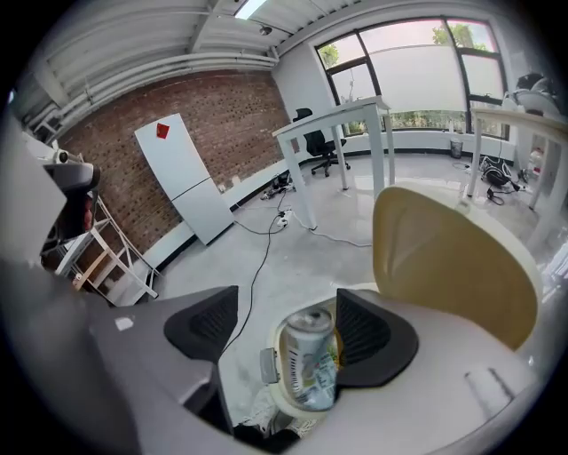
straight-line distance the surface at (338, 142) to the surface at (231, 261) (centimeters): 149.6
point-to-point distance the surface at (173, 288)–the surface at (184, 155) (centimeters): 140.2
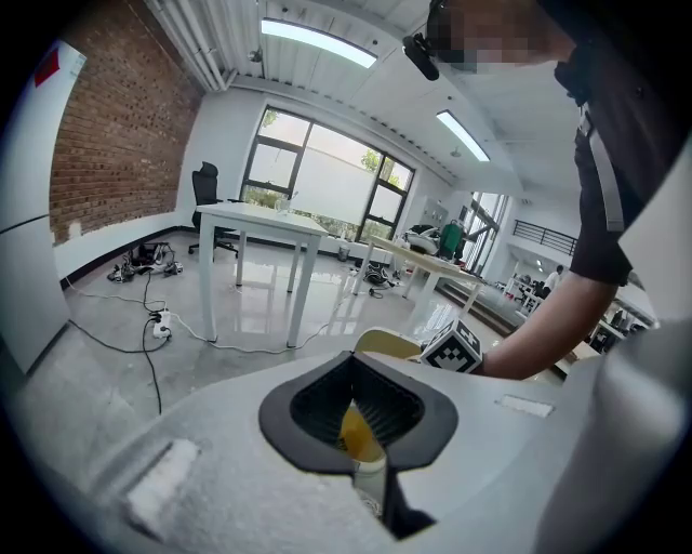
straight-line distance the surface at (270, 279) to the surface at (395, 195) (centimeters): 336.3
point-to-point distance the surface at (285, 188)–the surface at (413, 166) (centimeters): 293.2
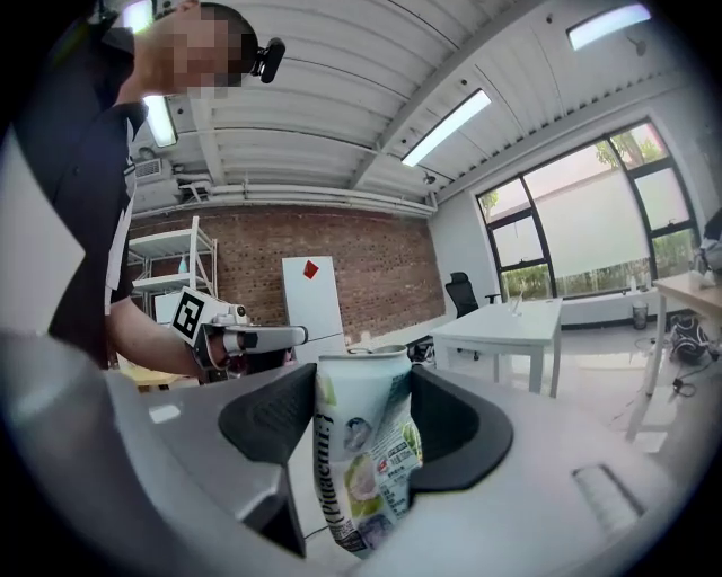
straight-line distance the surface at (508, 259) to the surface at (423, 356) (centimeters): 223.2
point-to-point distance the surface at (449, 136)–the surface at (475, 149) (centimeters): 57.1
